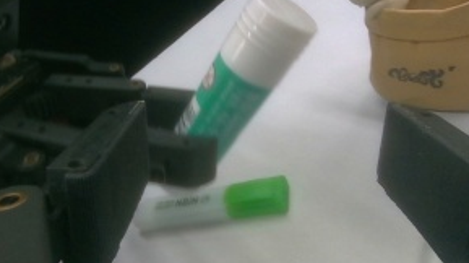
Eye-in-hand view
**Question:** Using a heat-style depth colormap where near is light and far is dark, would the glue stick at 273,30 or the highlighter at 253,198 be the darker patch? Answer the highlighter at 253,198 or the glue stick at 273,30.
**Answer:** The highlighter

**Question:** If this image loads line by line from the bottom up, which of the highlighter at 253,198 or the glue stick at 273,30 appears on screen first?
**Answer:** The highlighter

